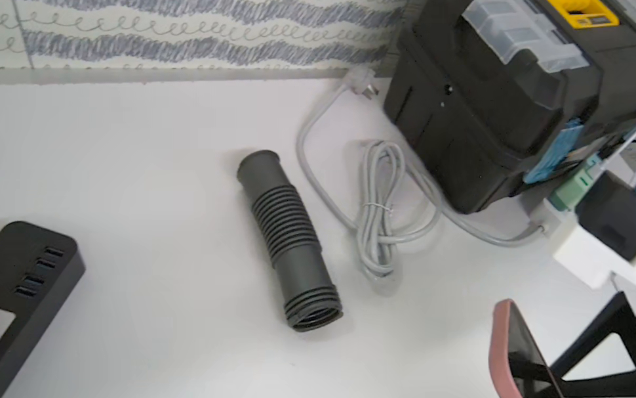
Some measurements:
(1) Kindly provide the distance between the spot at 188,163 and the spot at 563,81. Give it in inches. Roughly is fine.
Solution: 15 in.
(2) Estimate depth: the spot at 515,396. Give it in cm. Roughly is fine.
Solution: 21 cm.
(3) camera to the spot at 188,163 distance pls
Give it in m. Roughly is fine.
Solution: 0.47 m.
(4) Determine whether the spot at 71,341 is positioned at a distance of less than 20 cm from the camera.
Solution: No.
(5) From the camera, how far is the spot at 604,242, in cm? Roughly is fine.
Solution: 19 cm.
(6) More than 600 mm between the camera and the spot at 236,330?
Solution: No.
